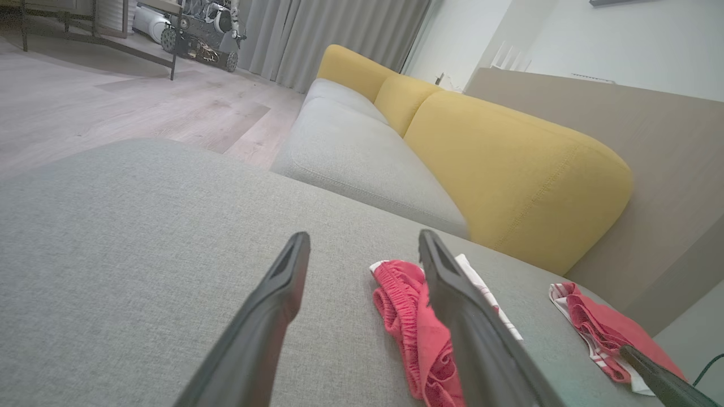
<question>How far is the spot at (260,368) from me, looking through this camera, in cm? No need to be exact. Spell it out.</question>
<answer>six centimetres</answer>
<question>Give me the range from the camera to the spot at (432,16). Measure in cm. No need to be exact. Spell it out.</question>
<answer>two hundred ninety centimetres</answer>
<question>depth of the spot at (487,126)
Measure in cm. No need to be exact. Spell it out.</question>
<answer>ninety-four centimetres</answer>
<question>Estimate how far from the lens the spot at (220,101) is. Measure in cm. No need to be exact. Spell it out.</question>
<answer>one hundred eighty-six centimetres</answer>
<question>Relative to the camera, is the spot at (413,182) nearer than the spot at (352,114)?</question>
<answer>yes</answer>
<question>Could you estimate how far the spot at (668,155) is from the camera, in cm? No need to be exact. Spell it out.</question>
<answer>sixty-eight centimetres</answer>
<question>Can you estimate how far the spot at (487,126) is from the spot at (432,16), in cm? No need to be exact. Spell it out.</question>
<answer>two hundred seventy-one centimetres</answer>
